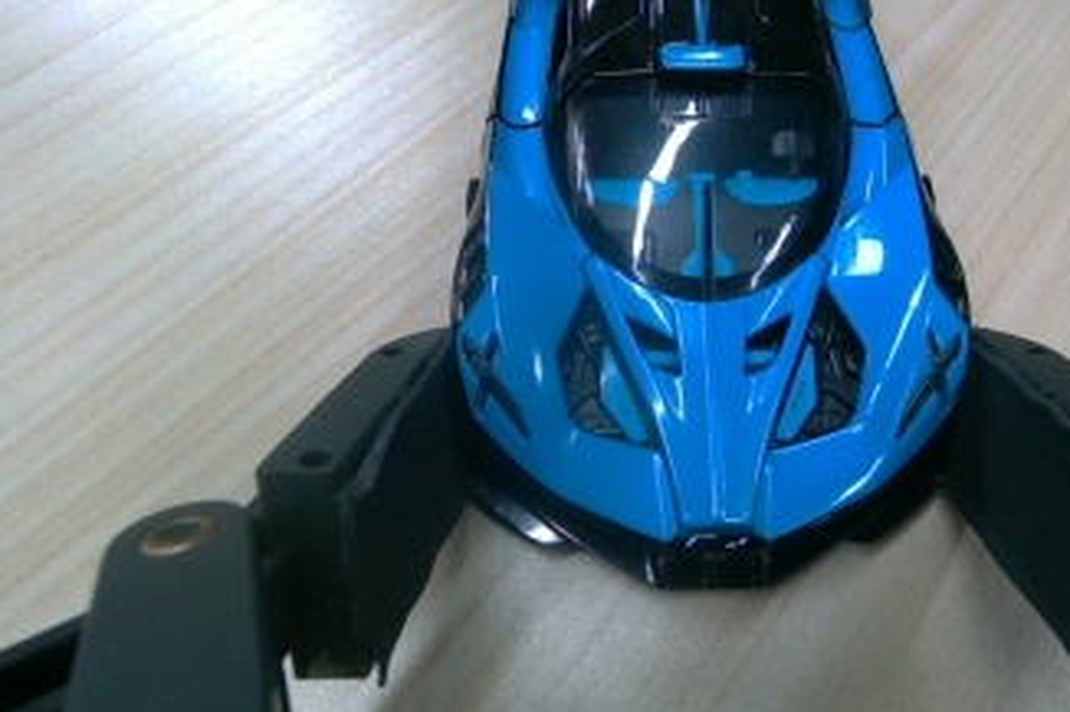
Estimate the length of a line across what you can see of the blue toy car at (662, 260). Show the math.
Actual span ≈ 6.0 cm
Edges: (461, 260), (956, 260)
Apparent span = 956 − 461 = 495 px
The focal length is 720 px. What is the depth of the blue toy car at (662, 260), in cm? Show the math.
Distance from the camera = focal length × actual span ÷ apparent span = 720 × 6.0 ÷ 495 = 8.7 cm
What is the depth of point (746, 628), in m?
0.098
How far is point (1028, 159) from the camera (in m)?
0.139
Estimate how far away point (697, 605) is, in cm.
9.9
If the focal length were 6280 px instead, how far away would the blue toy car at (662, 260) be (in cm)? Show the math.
Distance from the camera = focal length × actual span ÷ apparent span = 6280 × 6.0 ÷ 495 = 76.1 cm
